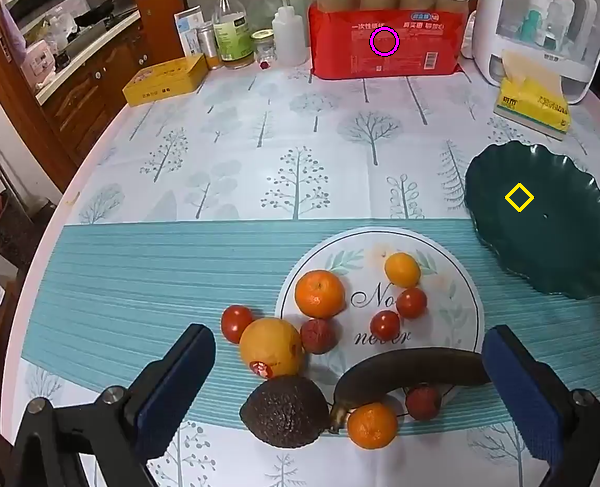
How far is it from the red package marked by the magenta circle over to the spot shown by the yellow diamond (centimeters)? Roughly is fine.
34 centimetres
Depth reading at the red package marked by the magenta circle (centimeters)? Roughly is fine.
45 centimetres
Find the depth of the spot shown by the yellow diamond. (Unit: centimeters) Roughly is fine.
33 centimetres
